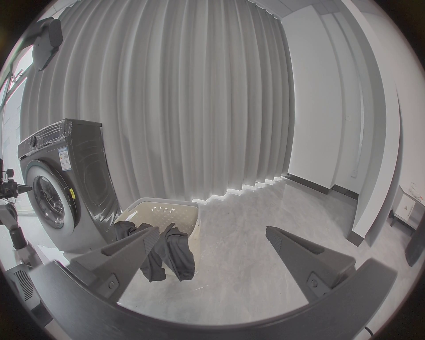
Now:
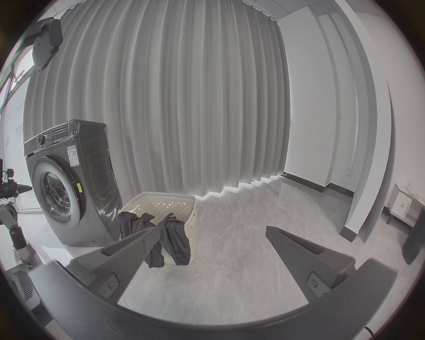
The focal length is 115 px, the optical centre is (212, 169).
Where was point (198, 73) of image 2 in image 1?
[201, 69]
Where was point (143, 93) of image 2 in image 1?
[142, 91]
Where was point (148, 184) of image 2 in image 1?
[147, 186]
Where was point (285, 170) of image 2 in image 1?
[288, 171]
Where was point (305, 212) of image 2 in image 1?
[311, 216]
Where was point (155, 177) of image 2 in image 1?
[154, 180]
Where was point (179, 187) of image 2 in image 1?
[181, 190]
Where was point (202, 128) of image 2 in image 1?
[205, 127]
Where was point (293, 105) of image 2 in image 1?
[297, 105]
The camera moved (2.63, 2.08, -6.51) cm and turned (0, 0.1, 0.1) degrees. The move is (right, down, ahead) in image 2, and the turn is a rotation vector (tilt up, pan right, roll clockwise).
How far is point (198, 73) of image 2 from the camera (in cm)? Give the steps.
Same point in image 1: (201, 69)
Lens distortion: too large to triangulate
Depth ≈ 85.6 cm
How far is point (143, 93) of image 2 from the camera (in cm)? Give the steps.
Same point in image 1: (142, 91)
Lens distortion: too large to triangulate
Depth ≈ 78.1 cm
